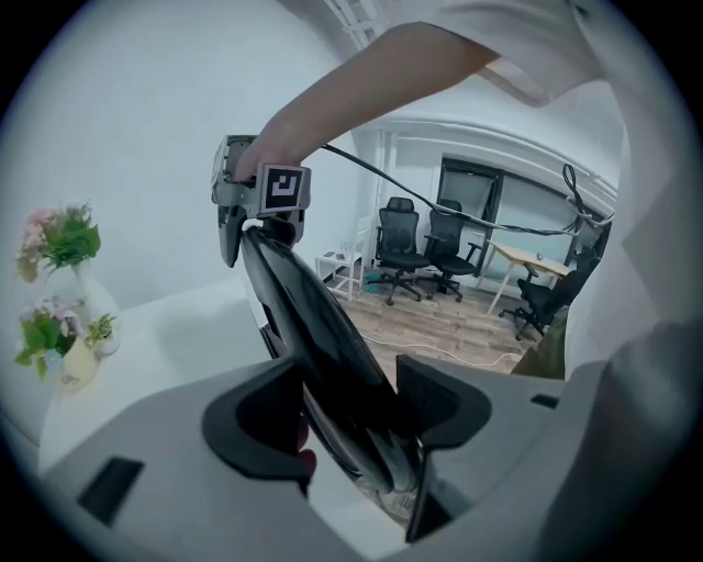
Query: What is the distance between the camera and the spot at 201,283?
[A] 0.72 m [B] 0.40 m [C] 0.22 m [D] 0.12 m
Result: [A]
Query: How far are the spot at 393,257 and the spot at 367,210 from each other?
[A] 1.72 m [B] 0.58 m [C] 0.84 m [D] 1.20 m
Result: [D]
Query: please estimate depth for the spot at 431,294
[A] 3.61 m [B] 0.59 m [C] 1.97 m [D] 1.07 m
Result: [C]
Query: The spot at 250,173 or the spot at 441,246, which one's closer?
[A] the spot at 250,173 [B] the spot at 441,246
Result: [A]
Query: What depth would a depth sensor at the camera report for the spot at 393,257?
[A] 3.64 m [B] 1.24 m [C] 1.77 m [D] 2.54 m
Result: [C]
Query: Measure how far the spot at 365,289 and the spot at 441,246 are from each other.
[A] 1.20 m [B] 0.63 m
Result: [A]
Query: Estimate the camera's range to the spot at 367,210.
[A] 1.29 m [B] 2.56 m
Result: [B]
